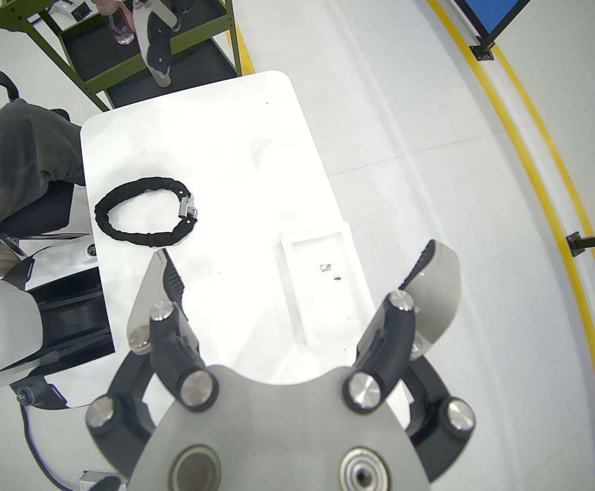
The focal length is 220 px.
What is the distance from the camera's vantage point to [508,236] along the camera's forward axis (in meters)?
1.251

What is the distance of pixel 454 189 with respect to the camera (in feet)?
4.164

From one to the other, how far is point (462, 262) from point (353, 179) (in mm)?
772

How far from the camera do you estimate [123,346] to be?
48.1 cm

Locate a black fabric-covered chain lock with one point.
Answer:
(134,185)

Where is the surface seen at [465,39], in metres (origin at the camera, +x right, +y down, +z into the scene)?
(1.322, -1.494, 1.486)

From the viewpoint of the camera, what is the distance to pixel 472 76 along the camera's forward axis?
1.427 metres

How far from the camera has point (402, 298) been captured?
80 mm

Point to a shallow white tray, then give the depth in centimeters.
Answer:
(291,288), 52.7 centimeters

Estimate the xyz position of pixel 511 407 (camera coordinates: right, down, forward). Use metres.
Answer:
(1.239, 0.945, 1.090)

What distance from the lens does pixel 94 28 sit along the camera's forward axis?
2.609 ft

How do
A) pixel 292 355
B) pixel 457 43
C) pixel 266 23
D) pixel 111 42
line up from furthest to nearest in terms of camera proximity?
pixel 457 43, pixel 266 23, pixel 111 42, pixel 292 355

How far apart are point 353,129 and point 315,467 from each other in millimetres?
1454

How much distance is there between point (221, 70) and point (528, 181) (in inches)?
78.50

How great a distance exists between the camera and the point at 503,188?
4.268ft

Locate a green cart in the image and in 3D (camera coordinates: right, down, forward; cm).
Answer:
(92, 69), at (-74.2, -63.1, 75.8)

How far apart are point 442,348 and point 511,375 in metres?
0.486

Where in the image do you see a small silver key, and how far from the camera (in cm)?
[325, 266], 52.3 cm

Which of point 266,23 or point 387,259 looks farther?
point 266,23

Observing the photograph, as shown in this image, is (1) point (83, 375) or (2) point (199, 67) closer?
(1) point (83, 375)

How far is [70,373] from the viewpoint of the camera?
69.2 cm
